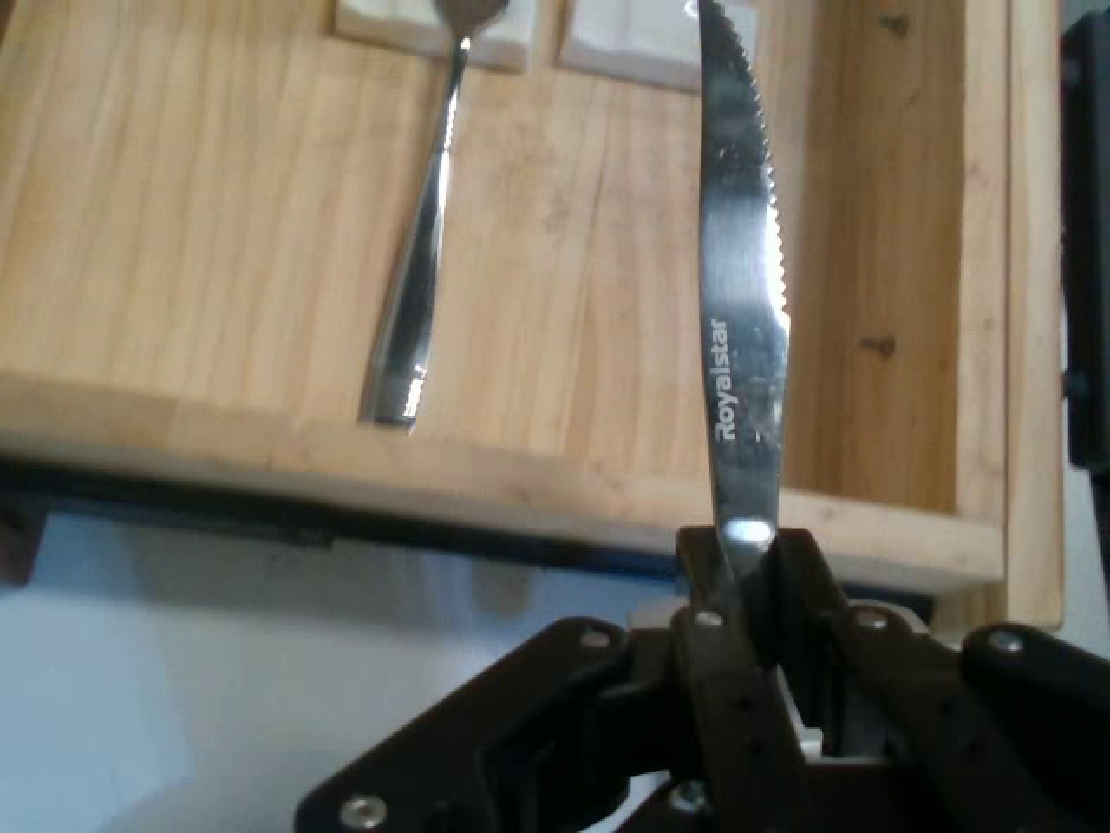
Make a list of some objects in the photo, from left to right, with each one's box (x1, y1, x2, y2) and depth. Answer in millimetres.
1. wooden drawer: [0, 0, 1061, 623]; 382 mm
2. silver metal spoon: [359, 0, 508, 429]; 371 mm
3. white block: [560, 0, 758, 90]; 407 mm

